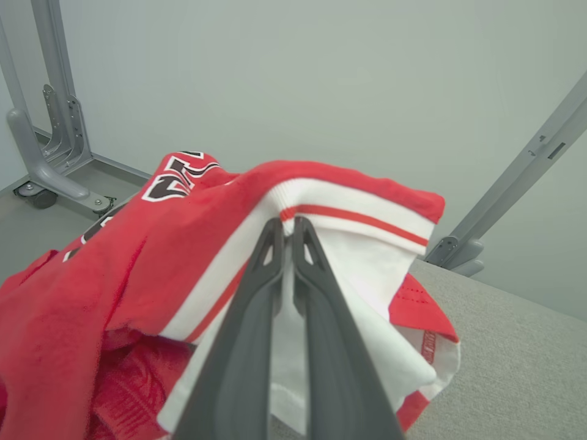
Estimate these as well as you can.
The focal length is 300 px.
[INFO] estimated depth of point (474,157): 56.6 centimeters
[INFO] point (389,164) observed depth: 61.5 centimeters
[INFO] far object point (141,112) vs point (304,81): point (141,112)
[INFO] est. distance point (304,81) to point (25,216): 76.0 centimeters
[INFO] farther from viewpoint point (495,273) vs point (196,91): point (495,273)
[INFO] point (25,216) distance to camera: 70.4 centimeters
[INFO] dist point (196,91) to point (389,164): 43.4 centimeters
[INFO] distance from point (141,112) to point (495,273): 93.7 centimeters
